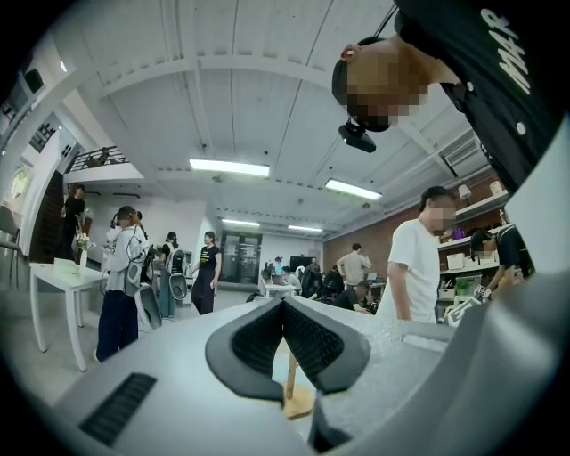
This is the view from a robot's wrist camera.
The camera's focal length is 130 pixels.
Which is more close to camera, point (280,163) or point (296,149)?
Point (296,149).

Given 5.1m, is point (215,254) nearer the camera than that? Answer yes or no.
Yes.

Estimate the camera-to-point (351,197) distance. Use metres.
Approximately 3.12m.

